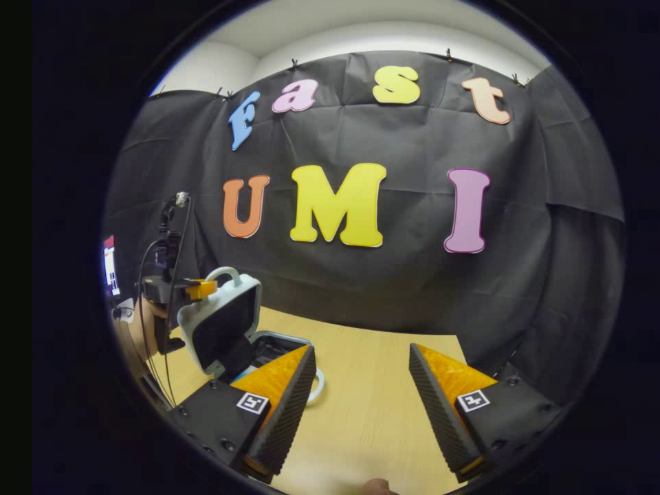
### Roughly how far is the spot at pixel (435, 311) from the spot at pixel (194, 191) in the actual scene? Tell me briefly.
Around 147.1 cm, point to point.

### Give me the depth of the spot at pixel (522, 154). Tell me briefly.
About 55.3 cm.

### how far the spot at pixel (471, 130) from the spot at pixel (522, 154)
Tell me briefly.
Roughly 23.1 cm.

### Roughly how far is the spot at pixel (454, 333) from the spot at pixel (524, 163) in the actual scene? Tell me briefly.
Approximately 82.8 cm.

